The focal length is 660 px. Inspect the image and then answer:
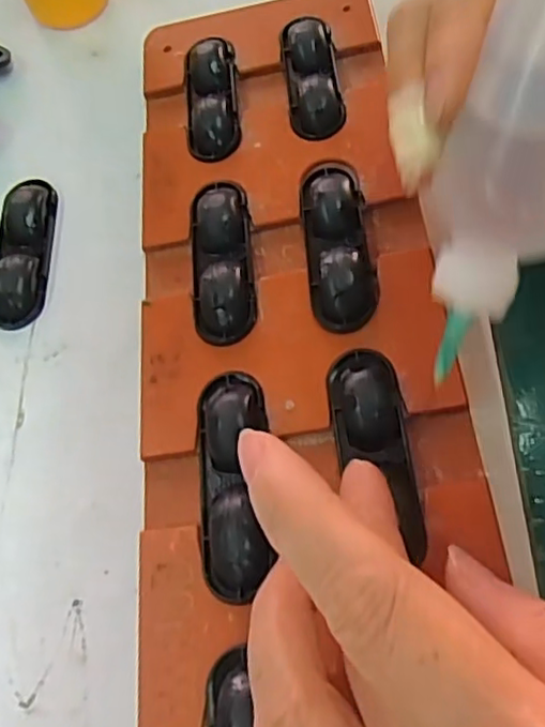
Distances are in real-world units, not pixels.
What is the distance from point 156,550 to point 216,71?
0.573ft

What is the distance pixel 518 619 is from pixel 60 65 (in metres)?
0.273

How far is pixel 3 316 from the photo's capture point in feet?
0.782

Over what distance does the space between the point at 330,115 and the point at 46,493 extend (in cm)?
16.0

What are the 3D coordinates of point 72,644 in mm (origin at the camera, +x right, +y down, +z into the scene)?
(-55, 76, 204)

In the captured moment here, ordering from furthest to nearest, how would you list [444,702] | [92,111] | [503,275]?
[92,111]
[503,275]
[444,702]

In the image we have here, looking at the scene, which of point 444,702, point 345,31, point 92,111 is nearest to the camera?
point 444,702

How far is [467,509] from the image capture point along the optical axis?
0.603 feet

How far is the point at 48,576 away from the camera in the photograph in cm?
21.1

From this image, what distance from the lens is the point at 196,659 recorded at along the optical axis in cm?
18.8

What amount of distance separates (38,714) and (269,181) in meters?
0.171

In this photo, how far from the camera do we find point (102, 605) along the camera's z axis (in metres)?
0.207

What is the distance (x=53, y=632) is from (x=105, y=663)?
18 mm

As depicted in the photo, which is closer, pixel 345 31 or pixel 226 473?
pixel 226 473

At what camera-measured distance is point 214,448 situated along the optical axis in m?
0.201

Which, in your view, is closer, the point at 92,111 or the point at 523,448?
the point at 523,448

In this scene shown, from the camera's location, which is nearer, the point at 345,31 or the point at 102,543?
the point at 102,543

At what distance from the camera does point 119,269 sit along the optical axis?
23.8 centimetres

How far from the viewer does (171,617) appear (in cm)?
19.2

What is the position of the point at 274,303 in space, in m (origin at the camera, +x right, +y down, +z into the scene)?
(0.001, -0.020, 0.215)

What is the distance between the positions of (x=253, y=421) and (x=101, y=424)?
0.053 m

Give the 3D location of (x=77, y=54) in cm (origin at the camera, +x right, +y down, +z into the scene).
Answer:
(-8.8, -13.9, 28.3)

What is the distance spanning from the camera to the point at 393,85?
0.159 metres
